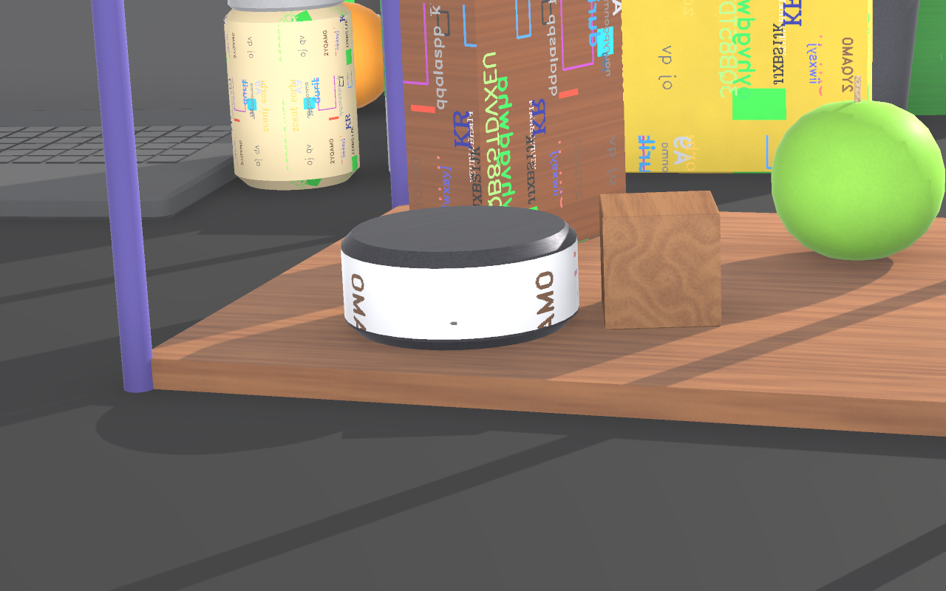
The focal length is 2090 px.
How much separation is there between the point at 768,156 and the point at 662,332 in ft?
1.15

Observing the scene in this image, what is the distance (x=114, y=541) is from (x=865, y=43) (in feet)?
1.88

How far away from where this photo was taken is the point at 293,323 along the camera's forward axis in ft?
2.52

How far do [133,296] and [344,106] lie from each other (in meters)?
0.37

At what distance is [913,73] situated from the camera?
47.68 inches

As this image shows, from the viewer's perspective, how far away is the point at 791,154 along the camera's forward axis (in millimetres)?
809

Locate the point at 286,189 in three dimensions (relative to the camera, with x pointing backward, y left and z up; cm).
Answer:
(-107.3, 9.6, 5.4)

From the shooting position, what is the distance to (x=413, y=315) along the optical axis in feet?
2.35

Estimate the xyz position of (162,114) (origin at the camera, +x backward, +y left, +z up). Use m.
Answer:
(-1.221, 0.182, 0.106)

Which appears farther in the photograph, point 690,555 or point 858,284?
point 858,284

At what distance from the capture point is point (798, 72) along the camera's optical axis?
3.437 feet

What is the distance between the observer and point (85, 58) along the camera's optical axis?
123.1cm

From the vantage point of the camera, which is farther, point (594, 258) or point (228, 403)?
point (594, 258)

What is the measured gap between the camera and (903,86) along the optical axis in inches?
45.23

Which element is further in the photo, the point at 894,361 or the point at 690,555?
the point at 894,361

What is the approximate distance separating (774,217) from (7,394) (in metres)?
0.35

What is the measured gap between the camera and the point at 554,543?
0.57 meters
